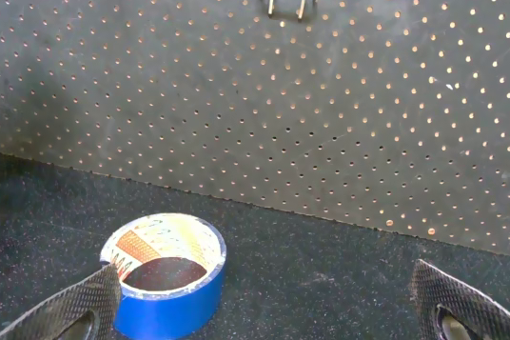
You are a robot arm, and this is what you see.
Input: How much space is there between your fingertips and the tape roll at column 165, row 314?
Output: 15.0 centimetres
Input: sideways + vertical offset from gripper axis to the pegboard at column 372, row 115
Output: right: 10.6 centimetres, down: 2.8 centimetres
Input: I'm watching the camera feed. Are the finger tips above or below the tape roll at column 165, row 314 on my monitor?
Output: above
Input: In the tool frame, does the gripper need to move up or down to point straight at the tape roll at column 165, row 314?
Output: down
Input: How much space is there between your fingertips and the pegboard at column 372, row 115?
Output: 26.5 centimetres
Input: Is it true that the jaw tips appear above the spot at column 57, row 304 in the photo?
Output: yes
